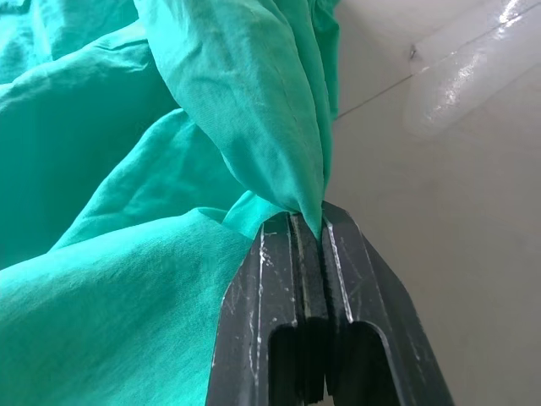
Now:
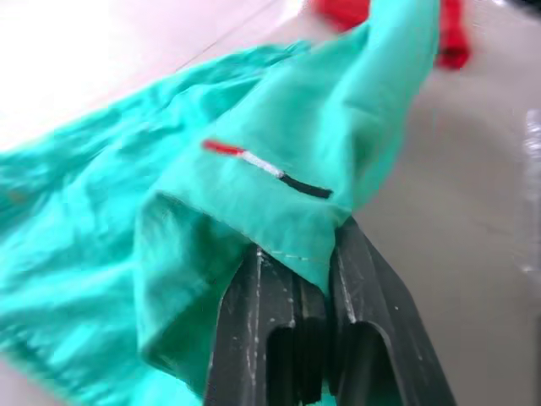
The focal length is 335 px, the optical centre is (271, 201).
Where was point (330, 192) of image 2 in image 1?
moved
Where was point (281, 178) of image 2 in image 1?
moved
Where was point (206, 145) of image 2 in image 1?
moved
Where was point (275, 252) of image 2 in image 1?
moved
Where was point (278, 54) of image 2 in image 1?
out of view
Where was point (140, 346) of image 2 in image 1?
moved
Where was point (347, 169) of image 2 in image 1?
moved
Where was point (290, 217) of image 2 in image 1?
moved
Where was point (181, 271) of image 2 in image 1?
moved
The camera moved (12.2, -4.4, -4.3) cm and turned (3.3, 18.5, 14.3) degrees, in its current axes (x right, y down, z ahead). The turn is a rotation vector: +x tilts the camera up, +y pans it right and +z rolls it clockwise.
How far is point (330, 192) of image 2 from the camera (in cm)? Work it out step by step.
Match in image 1: it moved, so can't triangulate
Estimated depth ≈ 7.7 cm
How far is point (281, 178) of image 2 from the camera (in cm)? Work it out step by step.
Match in image 1: it moved, so can't triangulate
Estimated depth ≈ 7.8 cm
